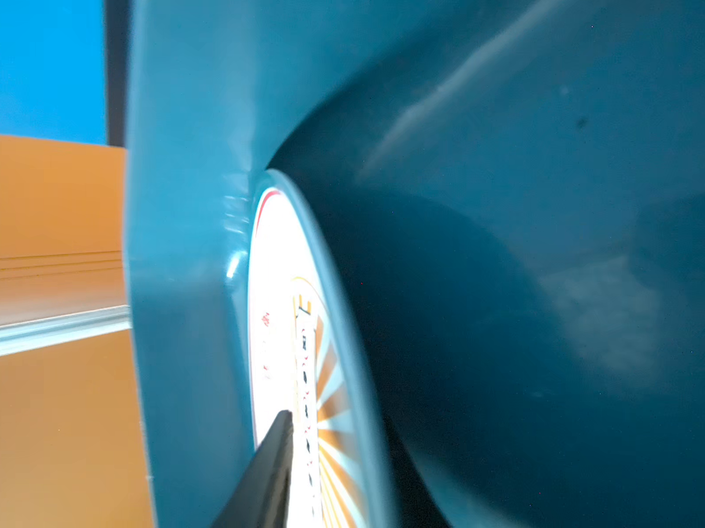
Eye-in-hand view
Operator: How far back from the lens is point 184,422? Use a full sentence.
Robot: Relative to the camera, point 184,422 sits at a depth of 0.179 meters.
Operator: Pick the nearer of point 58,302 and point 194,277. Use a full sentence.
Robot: Between point 58,302 and point 194,277, the one that comes first in depth is point 194,277.
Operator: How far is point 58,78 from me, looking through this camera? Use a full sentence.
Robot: The z-distance from the camera to point 58,78 is 0.113 meters.
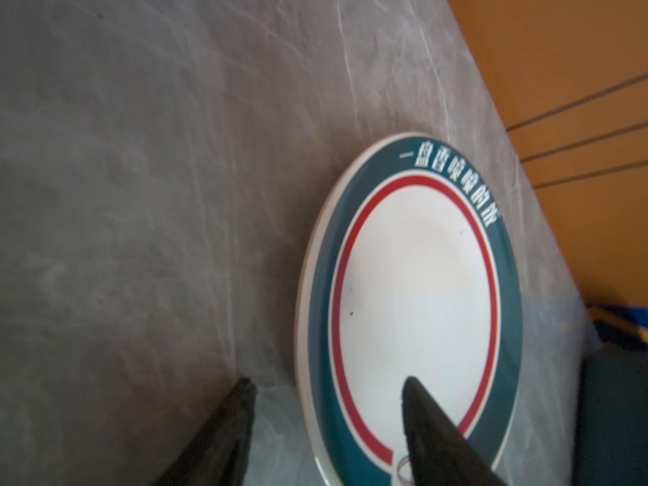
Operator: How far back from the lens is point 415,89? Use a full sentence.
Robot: Relative to the camera, point 415,89 sits at a depth of 0.175 meters.
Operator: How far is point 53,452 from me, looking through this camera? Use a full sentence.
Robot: The z-distance from the camera to point 53,452 is 0.071 meters.
